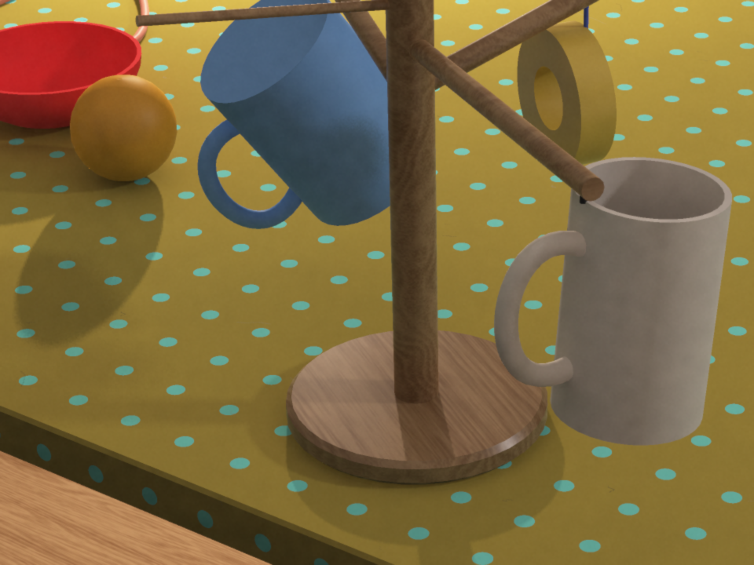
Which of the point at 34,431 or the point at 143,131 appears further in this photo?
the point at 143,131

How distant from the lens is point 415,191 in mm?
1065

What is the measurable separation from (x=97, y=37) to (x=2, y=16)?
15.4cm

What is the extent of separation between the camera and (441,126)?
4.761ft

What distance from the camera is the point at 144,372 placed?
1.18 meters

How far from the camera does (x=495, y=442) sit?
42.86 inches

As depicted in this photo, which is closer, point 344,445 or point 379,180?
point 344,445

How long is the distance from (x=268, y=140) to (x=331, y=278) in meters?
0.15

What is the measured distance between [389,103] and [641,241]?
207 millimetres

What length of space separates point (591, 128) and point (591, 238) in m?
0.18

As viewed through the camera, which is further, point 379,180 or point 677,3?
point 677,3

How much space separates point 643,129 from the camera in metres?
1.44

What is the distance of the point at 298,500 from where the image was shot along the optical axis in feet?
3.52

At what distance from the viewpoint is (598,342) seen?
90.9 cm

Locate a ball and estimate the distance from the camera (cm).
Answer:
(123, 128), 134.8 cm

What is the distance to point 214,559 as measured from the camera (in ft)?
8.29

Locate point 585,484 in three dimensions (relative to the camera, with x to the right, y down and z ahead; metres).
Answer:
(0.102, 0.099, 1.080)

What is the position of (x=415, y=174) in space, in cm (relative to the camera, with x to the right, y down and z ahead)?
(1.8, -5.2, 106.1)
